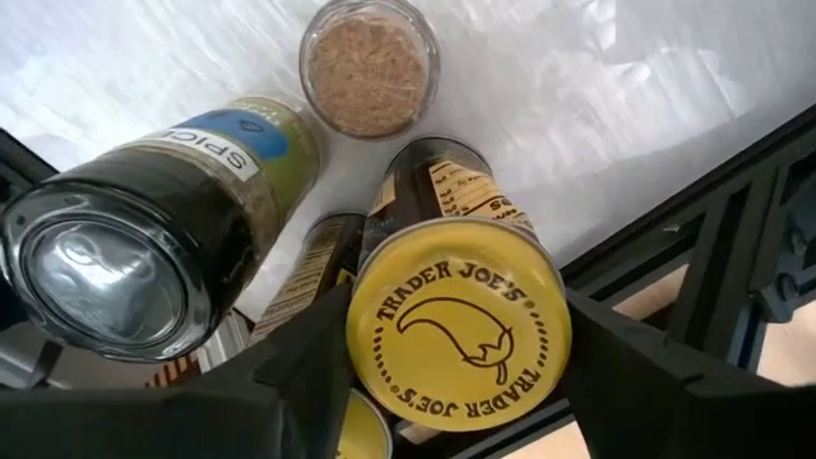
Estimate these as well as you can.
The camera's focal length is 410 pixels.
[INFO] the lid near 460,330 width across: 4.5 cm
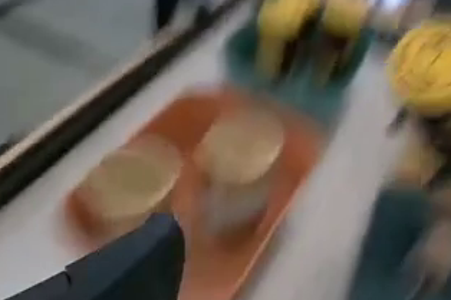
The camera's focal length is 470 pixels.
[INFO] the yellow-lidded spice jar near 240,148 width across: 6.2 cm
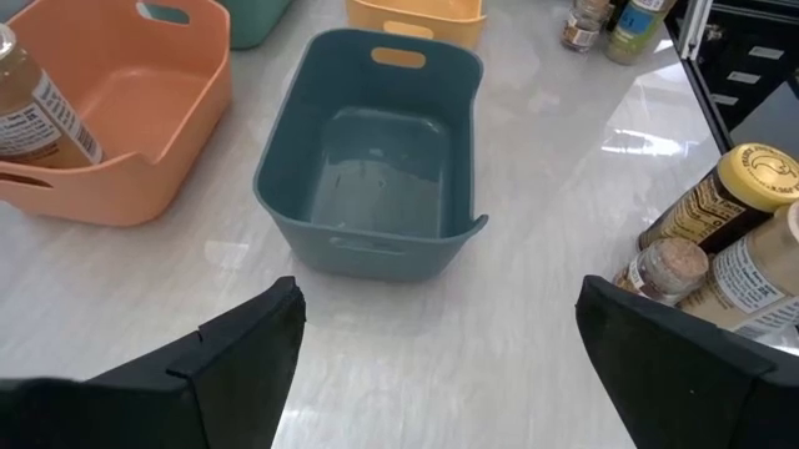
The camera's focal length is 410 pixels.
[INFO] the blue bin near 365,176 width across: 14.9 cm
